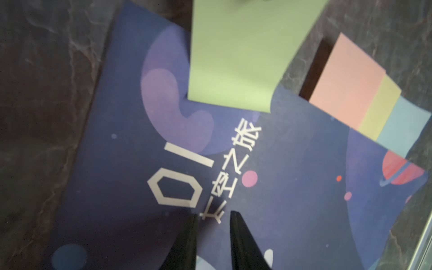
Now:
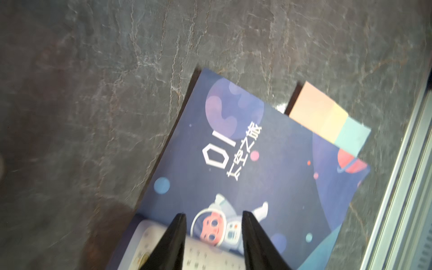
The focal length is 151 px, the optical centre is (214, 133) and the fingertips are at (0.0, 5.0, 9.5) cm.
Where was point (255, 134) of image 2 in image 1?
[250, 141]
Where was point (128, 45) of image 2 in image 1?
out of view
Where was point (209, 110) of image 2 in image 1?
[152, 101]
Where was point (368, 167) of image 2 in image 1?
[425, 173]
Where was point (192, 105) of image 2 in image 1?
[112, 92]
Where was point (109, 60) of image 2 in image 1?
out of view
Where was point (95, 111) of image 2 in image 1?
out of view
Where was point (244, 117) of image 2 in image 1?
[226, 111]
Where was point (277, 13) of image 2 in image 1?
out of view
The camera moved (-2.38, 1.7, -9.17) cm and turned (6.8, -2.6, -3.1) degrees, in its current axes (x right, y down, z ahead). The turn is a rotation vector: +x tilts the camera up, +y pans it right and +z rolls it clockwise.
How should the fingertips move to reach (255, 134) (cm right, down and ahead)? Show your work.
Match in image 1: (250, 141)
Lens distortion: small
Corrected for the turn = (250, 141) rotated by (-6.8, 2.6, 3.1) degrees = (257, 162)
Parallax in y = 162 - 134 = 28 px
Pixels from centre = 162 - 133 = 29 px
Depth = (focal length * move down - pixels from centre * move ahead) / parallax = (151 * 1.7 - 29 * (-9.17)) / 28 = (256.7 - (-265.93)) / 28 = 522.63 / 28 = 18.7 cm
Right of the camera = (x - centre x) * depth / focal length = (255 - 214) * 18.7 / 151 = 5.1 cm
Down from the camera = (y - centre y) * depth / focal length = (134 - 133) * 18.7 / 151 = 0.1 cm
From the fingertips = (right, down, depth) - fingertips = (5.1, 0.1, 18.7) - (0.0, 5.0, 9.5) = (5.1, -4.9, 9.2) cm
Between the fingers? no
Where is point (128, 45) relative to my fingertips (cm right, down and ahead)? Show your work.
Match in image 1: out of view, so can't triangulate
Estimated depth ~ 17.2 cm
Right of the camera ~ -9.8 cm
Down from the camera ~ -9.4 cm
From the fingertips = (right, down, depth) - fingertips = (-9.8, -9.4, 17.2) - (0.0, 5.0, 9.5) = (-9.8, -14.4, 7.7) cm
Between the fingers? no
